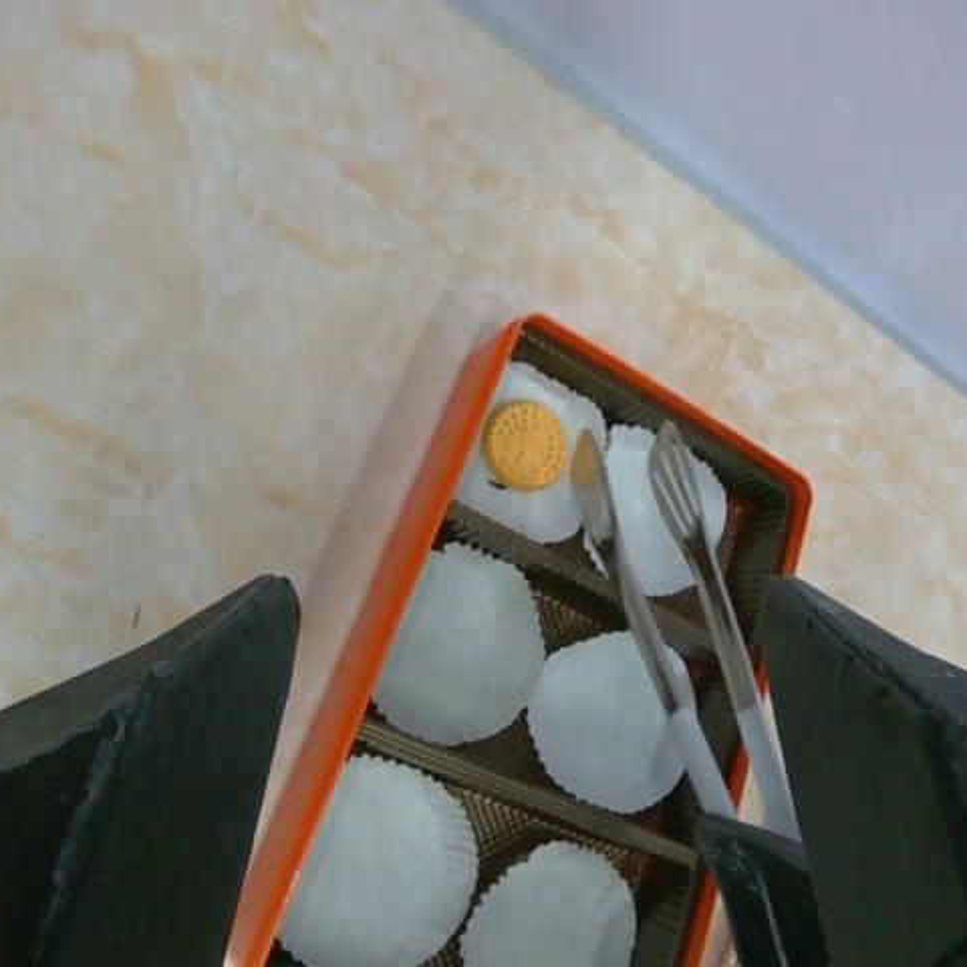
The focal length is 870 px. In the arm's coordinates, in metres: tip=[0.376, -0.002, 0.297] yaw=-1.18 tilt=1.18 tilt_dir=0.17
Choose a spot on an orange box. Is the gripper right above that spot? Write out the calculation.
Orange box: pixel (776, 498)
Spot straight below the gripper: (242, 665)
Gap right in the picture ~ 0.282 m
Gap up in the picture ~ 0.099 m
Picture right, in the arm's axes = (cos(yaw), sin(yaw)) = (cos(-1.18), sin(-1.18)) = (0.381, -0.925)
Picture up, in the arm's axes = (-sin(yaw), cos(yaw)) = (0.925, 0.381)
Move = gap right * picture right + gap up * picture up = 0.282 * (0.381, -0.925) + 0.099 * (0.925, 0.381) = (0.199, -0.223) m
Target = tip + move = (0.376, -0.002) + (0.199, -0.223) = (0.575, -0.225) m
Length of the move = sqrt(0.199**2 + (-0.223)**2) = 0.299 m
Lined up (within 0.02 m)? 0.299 >= 0.02, so no
